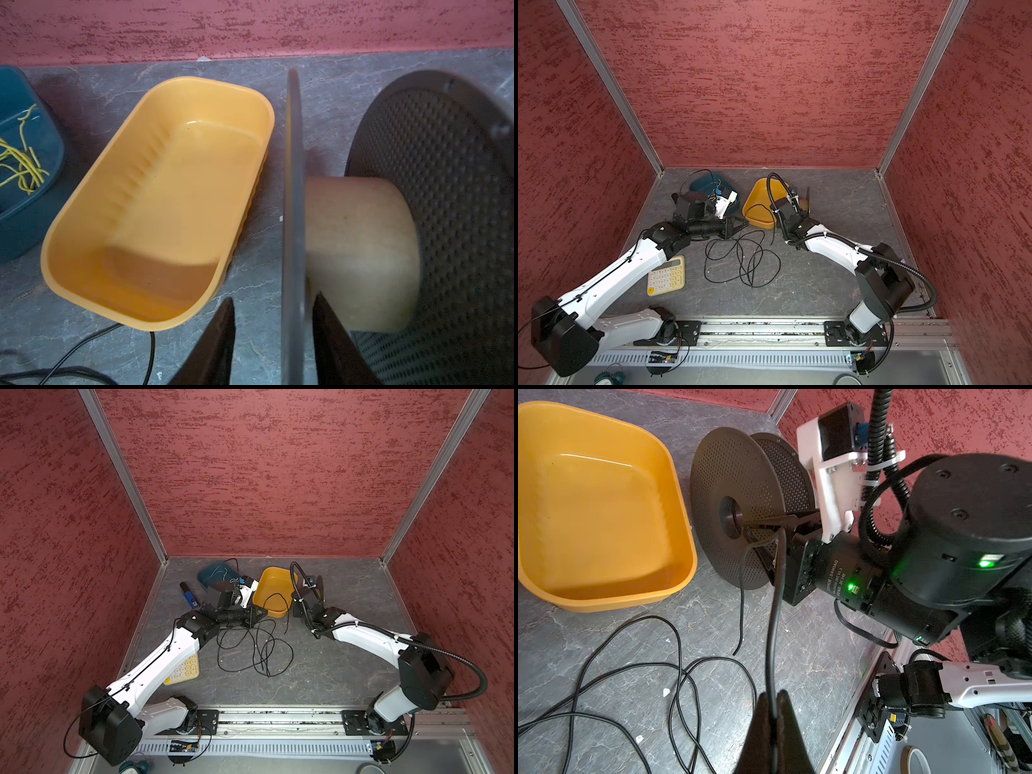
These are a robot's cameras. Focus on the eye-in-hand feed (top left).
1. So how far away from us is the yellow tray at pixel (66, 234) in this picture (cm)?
21.3
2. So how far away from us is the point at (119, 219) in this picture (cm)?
26.8
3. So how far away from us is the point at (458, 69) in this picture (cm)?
33.1
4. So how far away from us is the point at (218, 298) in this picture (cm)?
23.2
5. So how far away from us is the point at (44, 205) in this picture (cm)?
23.9
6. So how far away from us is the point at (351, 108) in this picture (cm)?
31.8
